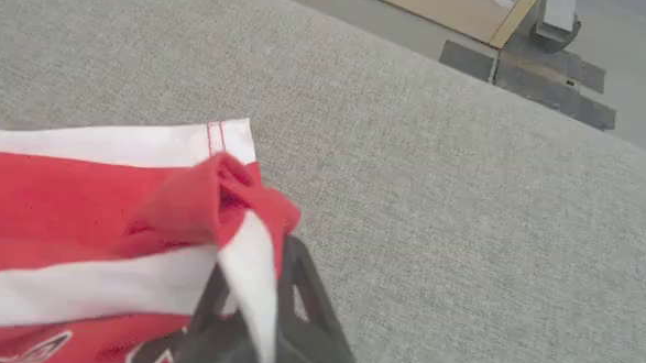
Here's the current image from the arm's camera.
1. Which one's nearer, the surface at (576, 178) or the surface at (9, 209)?
surface at (9, 209)
2. At what distance from the camera does the surface at (59, 240) appear? In inches, please.
6.0
3. Need depth of the surface at (602, 285) from the camera. In inches, please.
8.7
4. Which is closer: the surface at (467, 298), the surface at (23, 213)?
surface at (23, 213)
5. what is distance of the surface at (115, 15) to the camera
In inches, please.
9.0
6. The surface at (9, 209) and the surface at (59, 240): distance? In inches, please.
0.7
